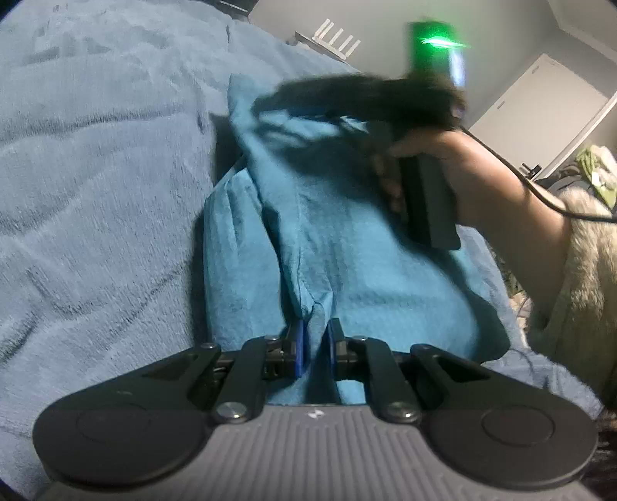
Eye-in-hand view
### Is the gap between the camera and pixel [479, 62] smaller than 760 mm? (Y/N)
N.

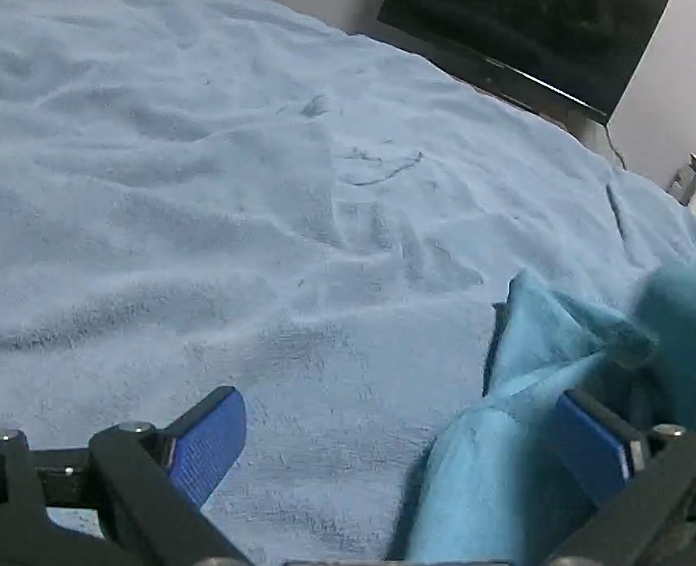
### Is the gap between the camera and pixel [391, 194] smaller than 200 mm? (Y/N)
N.

